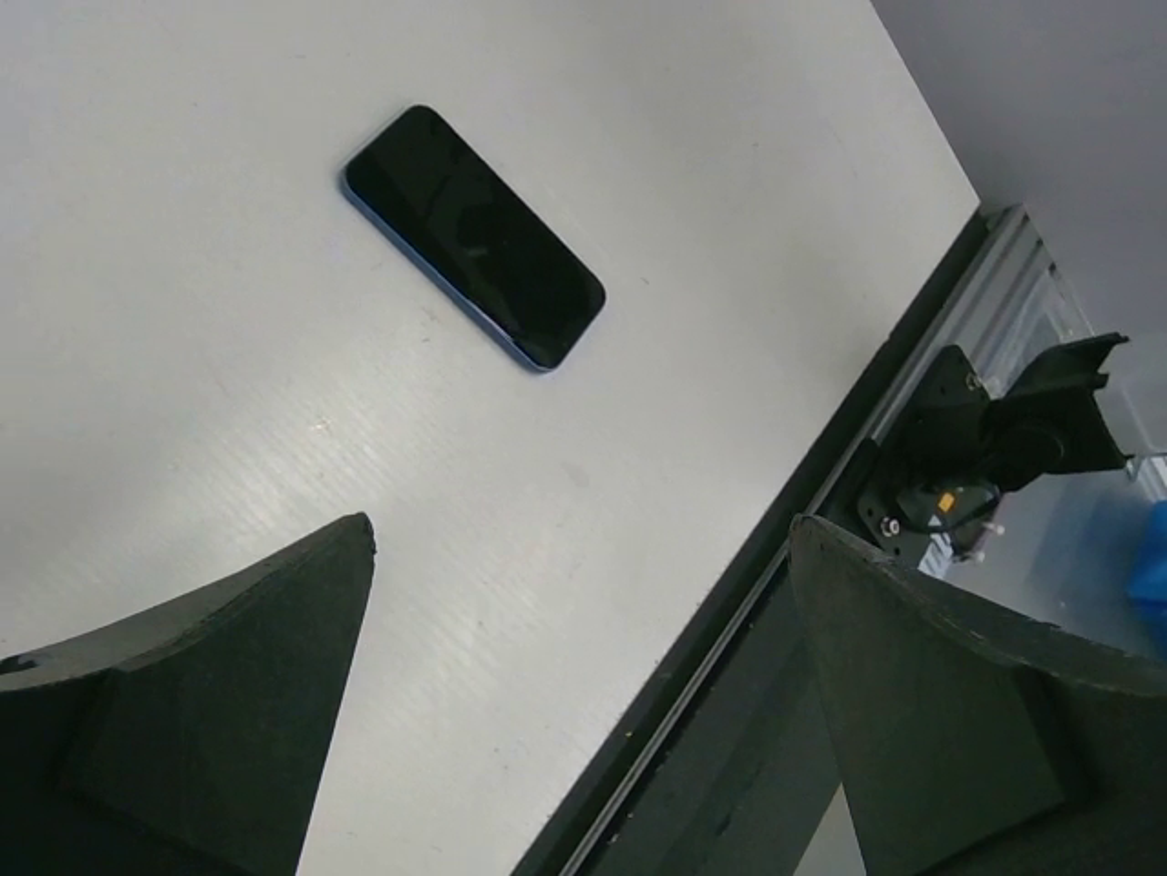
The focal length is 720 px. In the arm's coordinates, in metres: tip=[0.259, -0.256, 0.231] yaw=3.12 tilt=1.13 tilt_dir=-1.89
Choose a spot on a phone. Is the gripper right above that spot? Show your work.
Phone: pixel (423, 187)
Where the gripper would land: (334, 549)
Error right in the picture ≈ 0.031 m
Error up in the picture ≈ 0.185 m
Picture right, in the arm's axes = (cos(yaw), sin(yaw)) = (cos(3.12), sin(3.12)) = (-1.000, 0.022)
Picture up, in the arm's axes = (-sin(yaw), cos(yaw)) = (-0.022, -1.000)
Move = error right * picture right + error up * picture up = 0.031 * (-1.000, 0.022) + 0.185 * (-0.022, -1.000) = (-0.035, -0.184) m
Target = tip + move = (0.259, -0.256) + (-0.035, -0.184) = (0.224, -0.440) m
Length of the move = sqrt((-0.035)^2 + (-0.184)^2) = 0.187 m
Lined up (within 0.02 m)? 0.187 >= 0.02, so no
